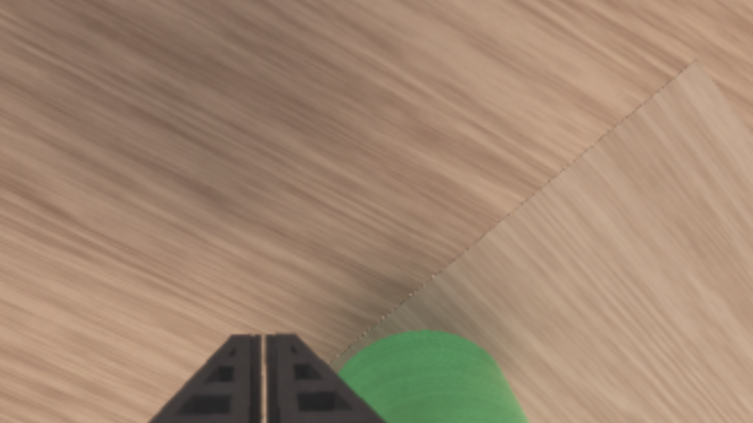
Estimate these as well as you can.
> sideways move needed to align with point (565, 280)?
A. left: 0.07 m
B. right: 0.07 m
B.
> What's the horizontal offset of point (351, 205) from the tool tip in this view?
A. right: 0.02 m
B. left: 0.02 m
A.
> how far is point (565, 280) in front of gripper along the direction its pointing
A. 0.02 m
B. 0.03 m
B.
> What is the depth gap between the gripper fingertips and point (351, 205), along the approach direction only?
A. 0.03 m
B. 0.07 m
C. 0.29 m
D. 0.14 m
A.
